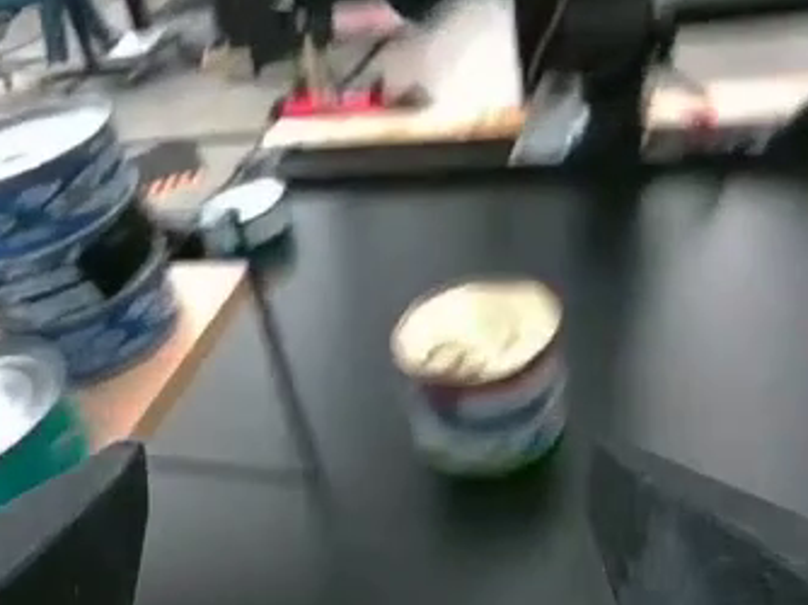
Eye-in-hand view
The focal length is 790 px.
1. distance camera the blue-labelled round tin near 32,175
It's 284 mm away.
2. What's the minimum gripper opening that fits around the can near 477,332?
Maybe 82 mm.
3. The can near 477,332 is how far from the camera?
423 mm from the camera.
